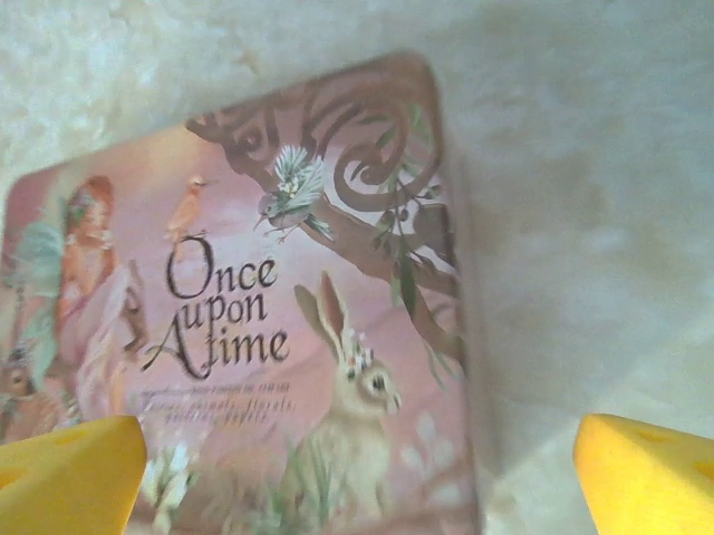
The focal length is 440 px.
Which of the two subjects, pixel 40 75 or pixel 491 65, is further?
pixel 40 75

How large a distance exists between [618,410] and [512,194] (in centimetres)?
11.1

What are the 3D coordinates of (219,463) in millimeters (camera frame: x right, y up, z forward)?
(-52, -72, 164)

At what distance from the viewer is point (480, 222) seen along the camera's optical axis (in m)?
0.23

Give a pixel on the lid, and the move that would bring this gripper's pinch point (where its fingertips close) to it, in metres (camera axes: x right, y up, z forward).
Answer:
(256, 324), offset (-0.039, 0.015, 0.074)

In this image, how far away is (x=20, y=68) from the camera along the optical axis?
0.42 meters

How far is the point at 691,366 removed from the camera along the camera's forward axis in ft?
0.60

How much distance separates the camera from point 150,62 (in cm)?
34.7

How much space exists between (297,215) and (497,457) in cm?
14.5

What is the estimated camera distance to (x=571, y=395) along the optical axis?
197 mm

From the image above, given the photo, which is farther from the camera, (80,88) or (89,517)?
(80,88)

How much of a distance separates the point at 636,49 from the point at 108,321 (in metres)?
0.28

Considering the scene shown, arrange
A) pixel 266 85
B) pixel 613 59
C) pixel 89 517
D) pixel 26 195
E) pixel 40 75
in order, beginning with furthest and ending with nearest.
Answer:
pixel 40 75
pixel 266 85
pixel 26 195
pixel 613 59
pixel 89 517

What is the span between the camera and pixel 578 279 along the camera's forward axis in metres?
0.20

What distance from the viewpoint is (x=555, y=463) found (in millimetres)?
195

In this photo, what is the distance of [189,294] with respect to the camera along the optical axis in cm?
18.3

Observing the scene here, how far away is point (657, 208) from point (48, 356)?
0.960ft

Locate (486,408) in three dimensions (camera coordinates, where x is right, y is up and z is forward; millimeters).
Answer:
(62, -65, 209)
